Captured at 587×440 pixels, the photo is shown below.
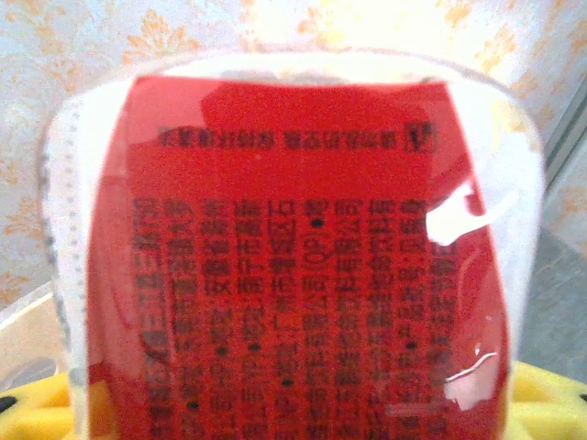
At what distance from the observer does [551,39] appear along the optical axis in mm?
429

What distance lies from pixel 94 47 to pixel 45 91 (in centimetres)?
4.8

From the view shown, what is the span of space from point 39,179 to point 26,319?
0.17 meters

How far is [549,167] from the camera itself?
59.1 centimetres

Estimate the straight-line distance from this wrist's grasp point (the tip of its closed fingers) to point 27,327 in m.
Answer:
0.15

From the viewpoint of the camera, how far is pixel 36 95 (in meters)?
0.26

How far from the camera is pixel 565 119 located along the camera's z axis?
53.9 centimetres

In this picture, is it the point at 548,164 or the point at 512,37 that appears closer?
the point at 512,37

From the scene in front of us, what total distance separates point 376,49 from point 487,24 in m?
0.14

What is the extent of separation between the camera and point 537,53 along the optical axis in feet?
1.43

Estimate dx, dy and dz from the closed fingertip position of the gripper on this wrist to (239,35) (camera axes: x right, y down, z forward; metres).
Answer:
(-0.040, -0.183, 0.193)

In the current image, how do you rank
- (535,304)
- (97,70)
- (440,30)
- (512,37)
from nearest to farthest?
(97,70), (440,30), (512,37), (535,304)

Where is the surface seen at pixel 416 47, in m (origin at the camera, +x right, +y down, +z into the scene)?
(0.129, -0.175, 0.360)

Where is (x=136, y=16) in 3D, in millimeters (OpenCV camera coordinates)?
(-107, -144, 251)

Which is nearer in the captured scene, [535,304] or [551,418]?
[551,418]

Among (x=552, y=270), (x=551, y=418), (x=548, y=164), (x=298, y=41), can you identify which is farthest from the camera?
(x=548, y=164)

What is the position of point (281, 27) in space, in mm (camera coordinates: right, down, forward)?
(-7, -160, 295)

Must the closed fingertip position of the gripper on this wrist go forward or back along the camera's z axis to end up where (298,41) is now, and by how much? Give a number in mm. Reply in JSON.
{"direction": "forward", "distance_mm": 216}

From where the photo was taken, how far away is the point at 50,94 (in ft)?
0.86

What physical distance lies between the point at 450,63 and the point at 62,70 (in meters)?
0.37

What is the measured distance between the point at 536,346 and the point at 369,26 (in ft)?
1.43

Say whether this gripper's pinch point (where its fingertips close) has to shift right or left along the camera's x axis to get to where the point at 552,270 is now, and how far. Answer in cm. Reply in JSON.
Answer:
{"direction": "right", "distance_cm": 39.4}

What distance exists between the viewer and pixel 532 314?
0.49 m

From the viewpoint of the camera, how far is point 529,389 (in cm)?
6.7

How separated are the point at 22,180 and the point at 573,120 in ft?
2.28

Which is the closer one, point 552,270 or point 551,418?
point 551,418

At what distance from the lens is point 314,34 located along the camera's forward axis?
1.019 feet
